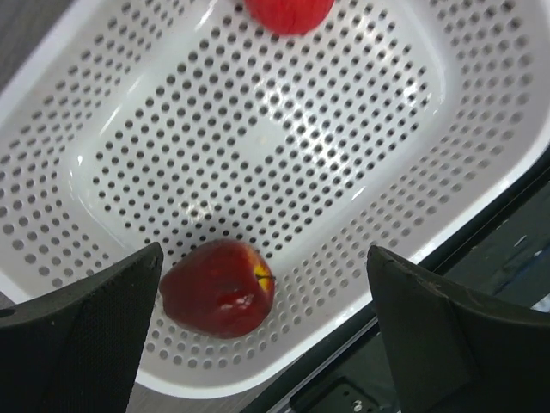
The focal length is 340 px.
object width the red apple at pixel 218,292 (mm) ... 77
